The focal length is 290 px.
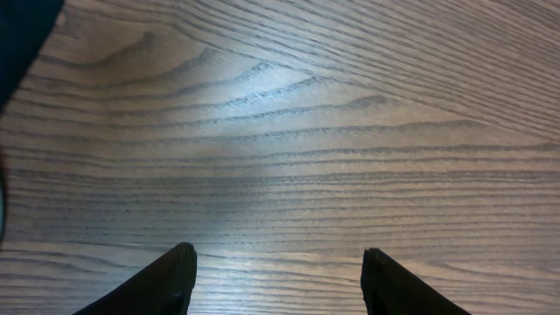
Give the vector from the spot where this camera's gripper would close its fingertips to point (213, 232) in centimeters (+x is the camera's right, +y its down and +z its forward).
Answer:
(-4.2, 1.3, 8.5)

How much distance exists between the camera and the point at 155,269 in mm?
72

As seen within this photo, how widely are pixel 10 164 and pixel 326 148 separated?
0.174 m

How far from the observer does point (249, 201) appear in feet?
0.599

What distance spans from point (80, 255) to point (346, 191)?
0.169m

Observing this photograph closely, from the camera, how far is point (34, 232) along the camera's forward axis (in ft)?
0.499

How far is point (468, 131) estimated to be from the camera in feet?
0.721

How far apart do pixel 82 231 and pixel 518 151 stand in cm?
32.8

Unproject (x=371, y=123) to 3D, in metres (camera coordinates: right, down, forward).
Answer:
(0.062, -0.024, 0.194)

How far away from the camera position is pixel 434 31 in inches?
7.56

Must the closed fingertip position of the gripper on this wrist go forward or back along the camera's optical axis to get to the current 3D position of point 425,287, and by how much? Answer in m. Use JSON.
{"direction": "back", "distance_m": 0.029}

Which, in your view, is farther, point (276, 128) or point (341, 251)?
point (341, 251)

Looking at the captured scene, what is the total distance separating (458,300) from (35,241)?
329 mm

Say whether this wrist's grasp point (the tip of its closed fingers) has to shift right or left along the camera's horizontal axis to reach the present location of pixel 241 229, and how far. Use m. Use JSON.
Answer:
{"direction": "left", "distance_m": 0.025}

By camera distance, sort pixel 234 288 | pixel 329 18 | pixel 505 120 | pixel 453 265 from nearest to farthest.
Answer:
pixel 329 18 → pixel 234 288 → pixel 505 120 → pixel 453 265

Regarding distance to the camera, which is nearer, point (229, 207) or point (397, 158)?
point (229, 207)

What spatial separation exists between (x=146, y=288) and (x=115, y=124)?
11.6cm

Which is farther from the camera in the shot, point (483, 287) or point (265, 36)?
point (483, 287)

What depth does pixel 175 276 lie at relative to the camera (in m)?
0.078

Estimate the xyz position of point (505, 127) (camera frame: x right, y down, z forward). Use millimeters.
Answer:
(183, -25, 229)

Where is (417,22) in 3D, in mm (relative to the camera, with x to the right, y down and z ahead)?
(91, -90, 187)

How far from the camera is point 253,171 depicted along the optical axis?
0.587 feet

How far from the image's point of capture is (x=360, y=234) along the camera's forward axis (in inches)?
8.38

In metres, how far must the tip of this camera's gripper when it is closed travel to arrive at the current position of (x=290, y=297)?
0.133

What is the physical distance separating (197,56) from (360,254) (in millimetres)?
179

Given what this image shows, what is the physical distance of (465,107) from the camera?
213 mm

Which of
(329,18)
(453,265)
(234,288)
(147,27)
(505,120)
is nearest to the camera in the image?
(147,27)
